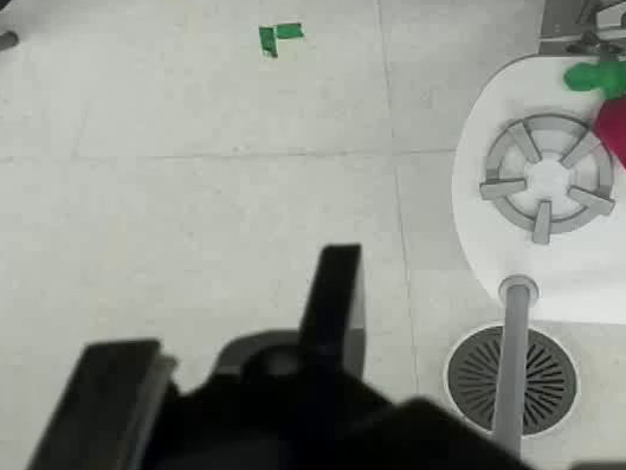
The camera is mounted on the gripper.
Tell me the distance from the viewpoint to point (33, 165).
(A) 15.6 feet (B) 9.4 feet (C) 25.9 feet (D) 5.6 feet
D
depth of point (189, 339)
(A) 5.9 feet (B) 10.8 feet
A
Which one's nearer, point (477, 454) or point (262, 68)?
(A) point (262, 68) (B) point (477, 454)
B
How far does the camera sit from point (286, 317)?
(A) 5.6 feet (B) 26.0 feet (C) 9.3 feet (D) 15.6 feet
A
